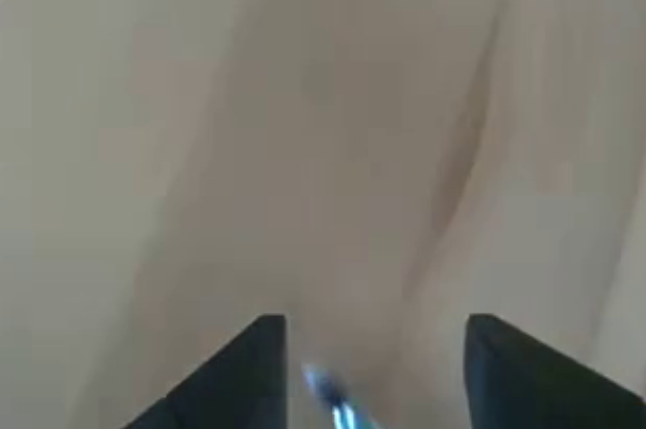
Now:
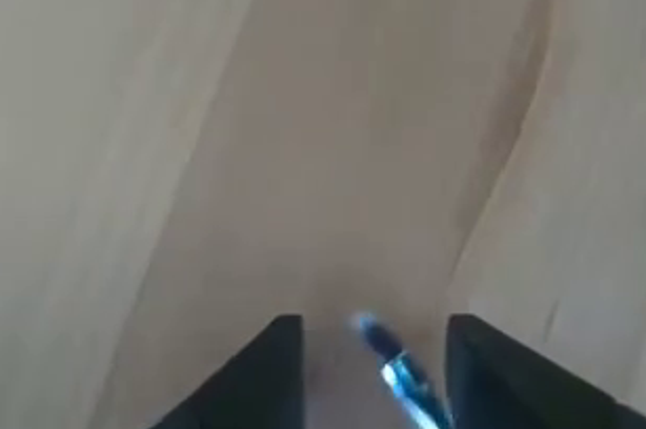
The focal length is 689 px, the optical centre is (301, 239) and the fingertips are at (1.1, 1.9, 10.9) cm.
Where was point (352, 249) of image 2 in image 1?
[315, 284]
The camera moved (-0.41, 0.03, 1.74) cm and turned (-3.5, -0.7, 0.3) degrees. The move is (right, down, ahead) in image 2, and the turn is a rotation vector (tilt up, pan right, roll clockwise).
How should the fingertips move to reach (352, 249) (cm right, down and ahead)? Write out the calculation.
Match in image 1: (315, 284)
Lens distortion: small
Without the rotation = (315, 284) rotated by (3.5, 0.7, -0.3) degrees = (324, 242)
Shift in x = 324 - 352 = -28 px
Pixels from centre = 324 - 301 = 23 px
Depth = (focal length * move right - pixels from centre * move ahead) / shift = (689 * (-0.41) - 23 * 1.74) / (-28) = (-282.49 - 40.02) / (-28) = -322.51 / (-28) = 11.5 cm
Right of the camera = (x - centre x) * depth / focal length = (352 - 301) * 11.5 / 689 = 0.9 cm
Down from the camera = (y - centre y) * depth / focal length = (249 - 239) * 11.5 / 689 = 0.2 cm
Offset = (right, down, depth) - fingertips = (0.9, 0.2, 11.5) - (1.1, 1.9, 10.9) = (-0.2, -1.7, 0.6) cm
Would closing now pinch that exact spot? maybe
